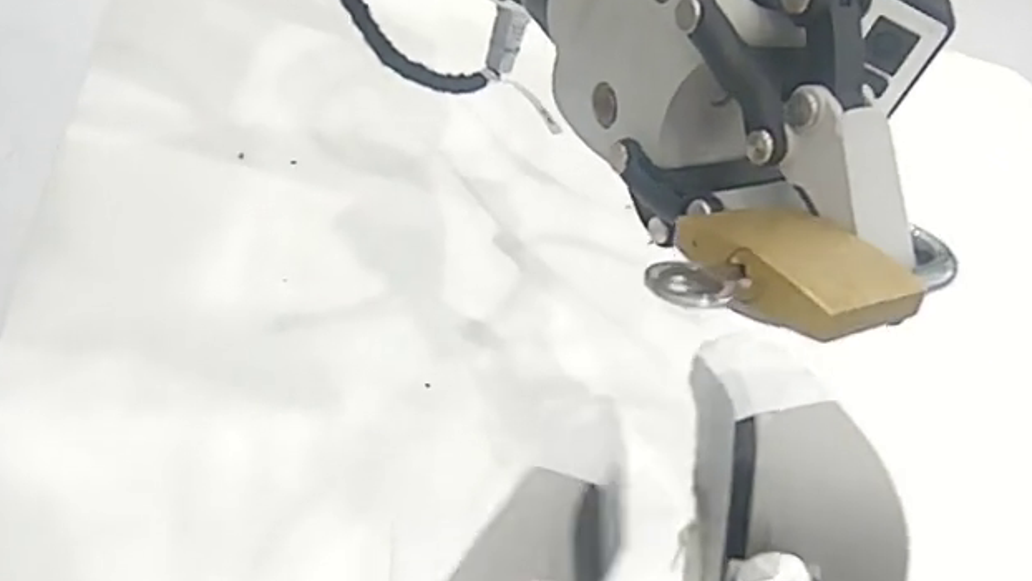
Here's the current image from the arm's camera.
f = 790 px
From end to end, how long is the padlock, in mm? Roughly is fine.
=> 53
